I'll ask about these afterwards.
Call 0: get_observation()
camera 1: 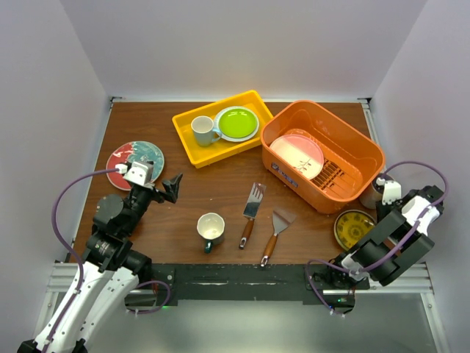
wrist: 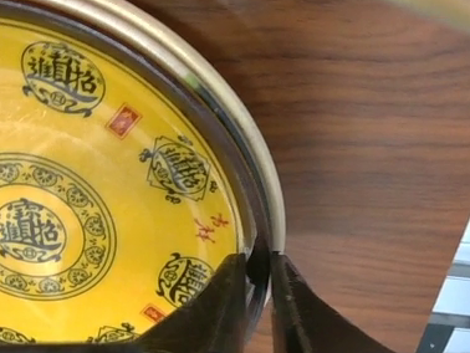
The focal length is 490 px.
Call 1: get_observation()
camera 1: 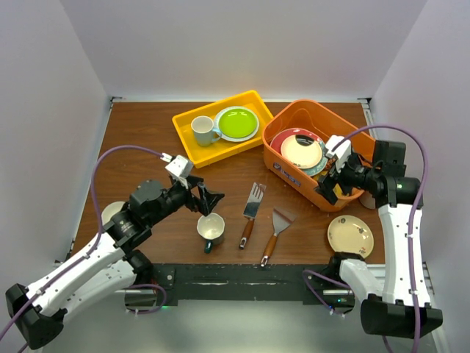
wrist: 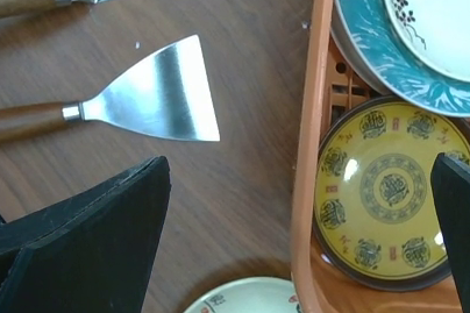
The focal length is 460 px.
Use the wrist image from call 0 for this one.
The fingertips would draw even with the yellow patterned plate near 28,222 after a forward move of 11 mm.
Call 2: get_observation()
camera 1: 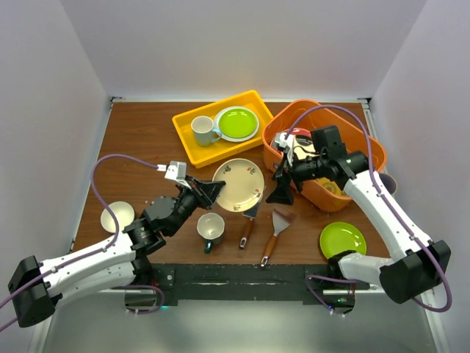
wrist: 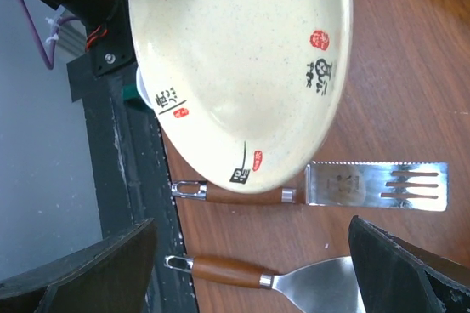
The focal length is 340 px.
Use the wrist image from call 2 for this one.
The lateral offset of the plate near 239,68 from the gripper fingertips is 6 mm left.
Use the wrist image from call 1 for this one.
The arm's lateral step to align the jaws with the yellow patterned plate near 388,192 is 68 mm right.
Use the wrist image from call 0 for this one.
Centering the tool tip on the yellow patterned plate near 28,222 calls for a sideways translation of 71 mm left.
